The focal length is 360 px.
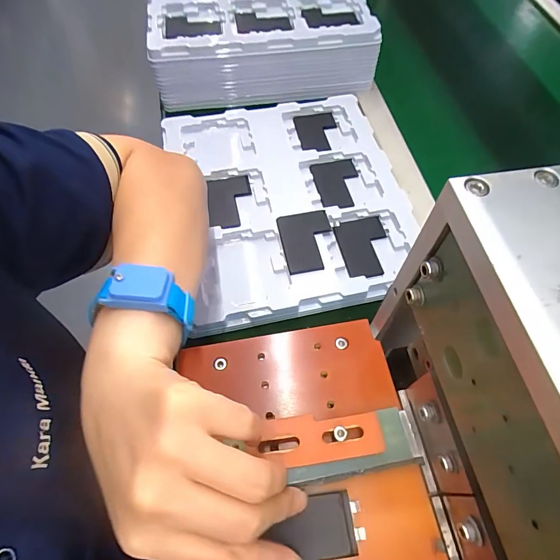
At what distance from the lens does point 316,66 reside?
529mm

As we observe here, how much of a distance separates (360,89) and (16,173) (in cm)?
50.1

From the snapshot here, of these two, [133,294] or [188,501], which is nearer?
[188,501]

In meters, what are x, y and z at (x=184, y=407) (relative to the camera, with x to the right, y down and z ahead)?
(-0.041, 0.055, 0.154)

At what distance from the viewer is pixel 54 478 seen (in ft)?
0.690

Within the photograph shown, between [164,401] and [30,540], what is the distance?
13.1 centimetres

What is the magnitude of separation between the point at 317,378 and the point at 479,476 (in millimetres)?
109

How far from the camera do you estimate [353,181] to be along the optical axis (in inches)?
18.23

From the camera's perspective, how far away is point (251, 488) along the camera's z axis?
0.150 m

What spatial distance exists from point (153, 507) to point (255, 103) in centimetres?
54.9

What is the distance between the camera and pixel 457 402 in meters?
0.160

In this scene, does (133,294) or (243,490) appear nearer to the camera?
(243,490)

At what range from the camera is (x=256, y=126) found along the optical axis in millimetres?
511

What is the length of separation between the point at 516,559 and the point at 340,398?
4.49 inches

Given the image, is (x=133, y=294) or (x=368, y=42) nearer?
(x=133, y=294)

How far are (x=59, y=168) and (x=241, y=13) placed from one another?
456 mm

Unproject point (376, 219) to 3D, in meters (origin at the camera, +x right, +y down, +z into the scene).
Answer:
(0.116, -0.072, 0.428)

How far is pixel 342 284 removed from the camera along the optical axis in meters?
0.374

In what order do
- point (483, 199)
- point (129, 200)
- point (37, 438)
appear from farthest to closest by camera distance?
point (129, 200) > point (37, 438) > point (483, 199)

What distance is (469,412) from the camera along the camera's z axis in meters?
0.151

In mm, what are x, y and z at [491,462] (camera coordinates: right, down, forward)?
(87, 75, 141)

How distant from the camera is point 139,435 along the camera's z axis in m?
0.152

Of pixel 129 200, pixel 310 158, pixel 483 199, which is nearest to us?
pixel 483 199
